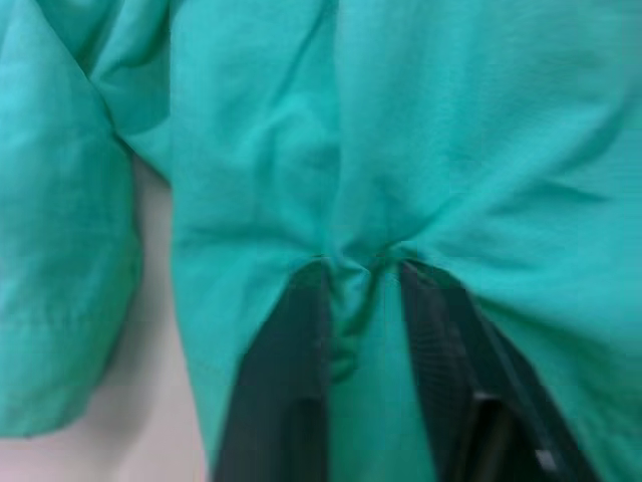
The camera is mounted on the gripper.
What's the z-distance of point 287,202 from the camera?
0.10 metres
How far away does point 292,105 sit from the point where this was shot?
0.09 metres
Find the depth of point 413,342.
0.09 metres
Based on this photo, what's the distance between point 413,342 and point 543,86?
0.06 metres
